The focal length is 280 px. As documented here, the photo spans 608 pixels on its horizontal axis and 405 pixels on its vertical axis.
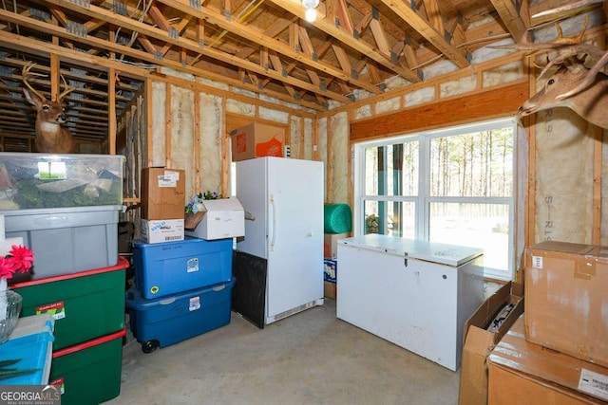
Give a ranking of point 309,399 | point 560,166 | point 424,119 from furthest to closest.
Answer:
point 424,119 → point 560,166 → point 309,399

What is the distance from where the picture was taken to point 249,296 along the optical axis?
319 centimetres

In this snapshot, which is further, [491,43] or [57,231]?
[491,43]

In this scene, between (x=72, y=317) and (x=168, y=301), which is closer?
(x=72, y=317)

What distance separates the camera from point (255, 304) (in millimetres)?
3092

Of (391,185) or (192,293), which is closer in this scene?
(192,293)

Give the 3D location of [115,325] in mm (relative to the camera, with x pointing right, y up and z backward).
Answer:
(-1378, -902, -2033)

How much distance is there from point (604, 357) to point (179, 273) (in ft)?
9.94

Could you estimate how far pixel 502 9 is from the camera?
207 centimetres

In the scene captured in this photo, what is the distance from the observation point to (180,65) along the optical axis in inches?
120

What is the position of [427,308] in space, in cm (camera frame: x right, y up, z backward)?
(107, -93, -242)

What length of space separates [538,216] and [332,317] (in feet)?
7.62

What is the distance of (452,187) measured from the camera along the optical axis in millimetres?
3217

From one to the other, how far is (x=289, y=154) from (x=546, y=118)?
273 centimetres

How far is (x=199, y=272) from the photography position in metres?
2.85

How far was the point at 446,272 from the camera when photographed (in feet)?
7.53

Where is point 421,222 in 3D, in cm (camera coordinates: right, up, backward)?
(146, -25, -346)

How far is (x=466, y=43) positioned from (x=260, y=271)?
10.3ft

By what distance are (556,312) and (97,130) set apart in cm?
792

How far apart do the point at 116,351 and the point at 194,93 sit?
2.84 m

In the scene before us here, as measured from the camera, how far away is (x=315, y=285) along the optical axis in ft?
11.6

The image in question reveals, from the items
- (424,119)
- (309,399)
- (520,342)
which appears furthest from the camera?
(424,119)

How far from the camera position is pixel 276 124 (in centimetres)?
425
